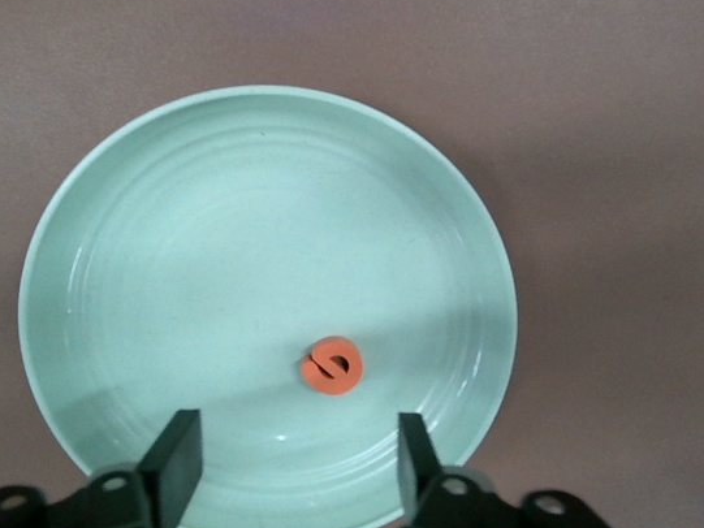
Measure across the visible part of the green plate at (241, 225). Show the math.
Physical size ≈ 19.7 cm
Opposite edges: (63, 183), (476, 447)
Size in pixels = √((476 - 63)² + (447 - 183)²) = 490 px
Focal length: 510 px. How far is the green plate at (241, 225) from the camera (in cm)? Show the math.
Distance from the camera = focal length × physical size / size in pixels = 510 × 19.7 / 490 = 20.5 cm
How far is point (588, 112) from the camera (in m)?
0.210
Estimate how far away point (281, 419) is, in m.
0.234
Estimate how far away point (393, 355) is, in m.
0.229
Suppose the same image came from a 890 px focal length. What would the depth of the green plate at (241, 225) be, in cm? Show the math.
Distance from the camera = focal length × physical size / size in pixels = 890 × 19.7 / 490 = 35.8 cm
